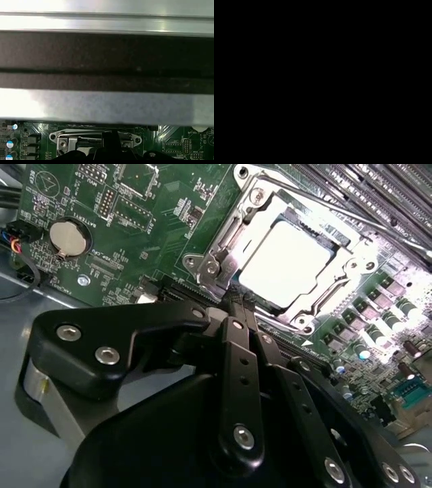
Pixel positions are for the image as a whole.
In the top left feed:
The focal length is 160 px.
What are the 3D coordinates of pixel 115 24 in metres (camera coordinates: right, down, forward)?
(0.011, -0.074, 0.213)

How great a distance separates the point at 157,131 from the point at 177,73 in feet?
0.547

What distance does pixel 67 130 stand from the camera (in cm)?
17.9

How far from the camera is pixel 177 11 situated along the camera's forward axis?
21.2 centimetres

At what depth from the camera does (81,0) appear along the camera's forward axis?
0.207 meters

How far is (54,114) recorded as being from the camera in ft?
0.108

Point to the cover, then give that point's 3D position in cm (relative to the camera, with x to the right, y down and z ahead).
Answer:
[94, 137], at (-1.4, 6.3, 17.7)

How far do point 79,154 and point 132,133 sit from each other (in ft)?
0.296

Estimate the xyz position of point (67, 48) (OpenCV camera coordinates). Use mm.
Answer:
(-8, -6, 32)

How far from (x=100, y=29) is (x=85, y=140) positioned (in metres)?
0.139

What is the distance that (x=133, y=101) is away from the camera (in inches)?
1.30

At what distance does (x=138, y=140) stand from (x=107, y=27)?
0.472ft

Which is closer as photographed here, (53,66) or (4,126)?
(53,66)

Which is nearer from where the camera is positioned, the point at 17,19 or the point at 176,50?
the point at 176,50

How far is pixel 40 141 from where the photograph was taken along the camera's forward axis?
0.179m

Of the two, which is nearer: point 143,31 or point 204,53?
point 204,53

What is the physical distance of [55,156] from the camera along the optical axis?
179mm

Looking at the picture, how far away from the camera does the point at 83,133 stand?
7.01 inches
